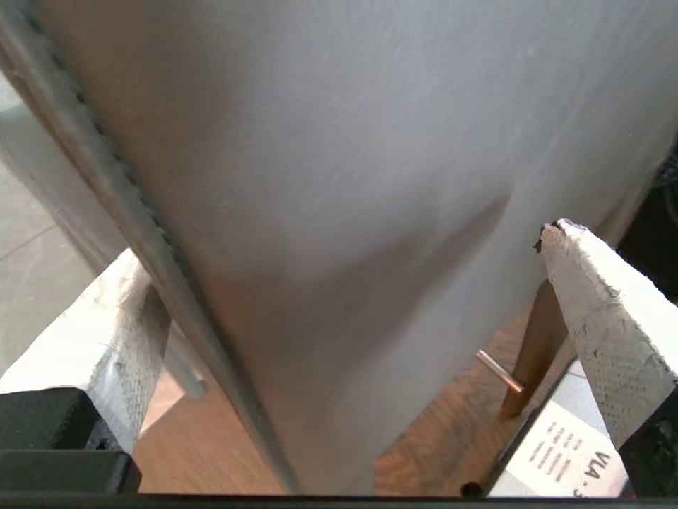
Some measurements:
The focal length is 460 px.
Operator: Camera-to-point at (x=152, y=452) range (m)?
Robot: 0.74 m
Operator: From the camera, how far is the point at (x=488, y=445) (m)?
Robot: 0.74 m
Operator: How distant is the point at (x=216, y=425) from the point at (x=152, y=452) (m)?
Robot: 0.11 m
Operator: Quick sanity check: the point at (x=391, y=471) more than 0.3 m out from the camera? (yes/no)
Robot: yes
